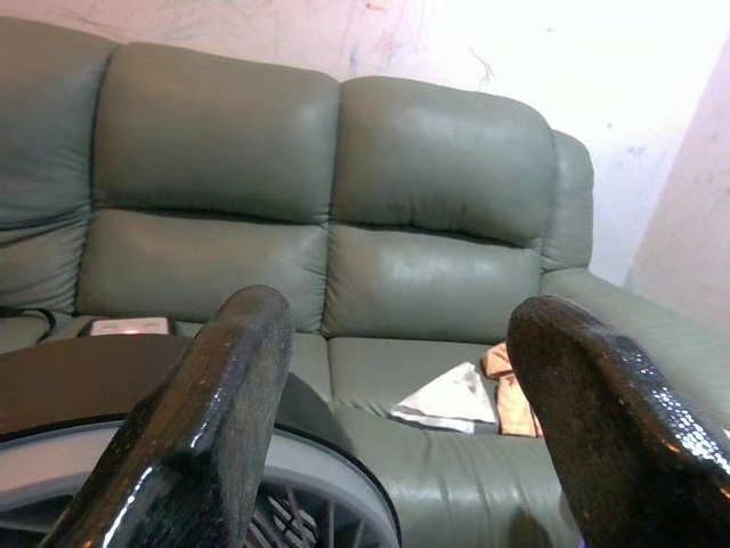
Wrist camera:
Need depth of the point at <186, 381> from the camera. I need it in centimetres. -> 6.4 cm
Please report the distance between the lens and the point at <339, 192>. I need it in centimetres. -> 101.3 cm
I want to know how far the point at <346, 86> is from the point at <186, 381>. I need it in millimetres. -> 1079 mm
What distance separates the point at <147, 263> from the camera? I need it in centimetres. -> 92.8 cm
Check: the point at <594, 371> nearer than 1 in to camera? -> no
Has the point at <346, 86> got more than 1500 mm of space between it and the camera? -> no
